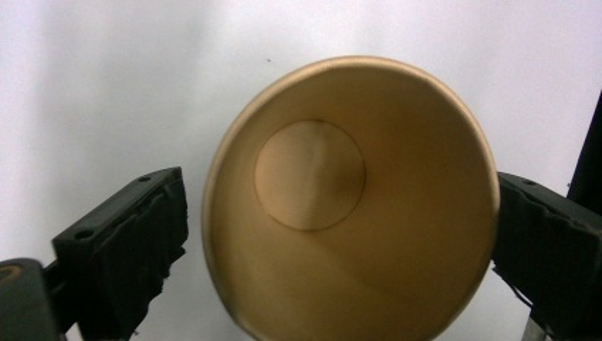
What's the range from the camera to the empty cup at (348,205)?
About 14.9cm
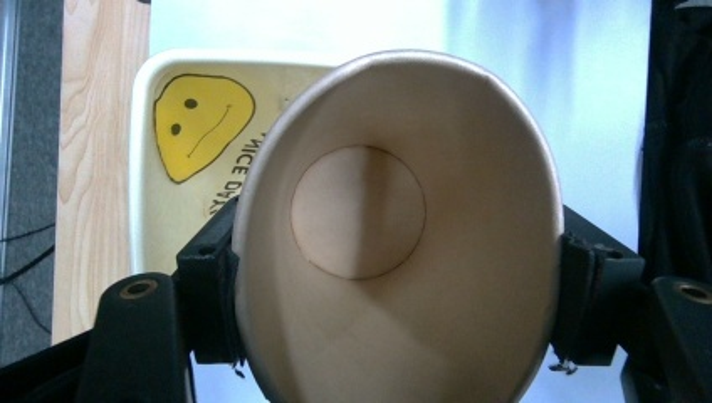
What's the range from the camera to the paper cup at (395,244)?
About 13.8cm
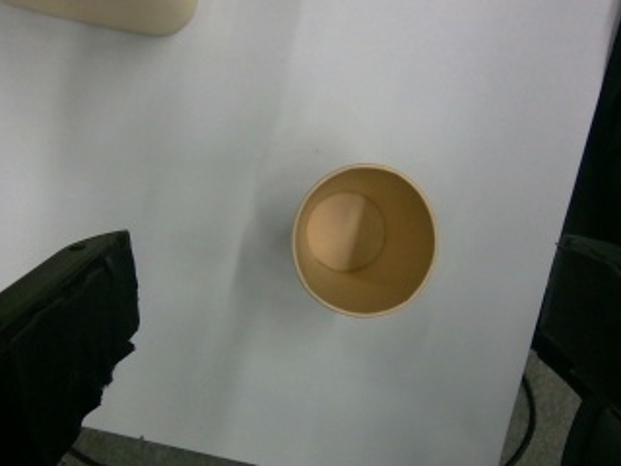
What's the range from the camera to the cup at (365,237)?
About 28.3cm
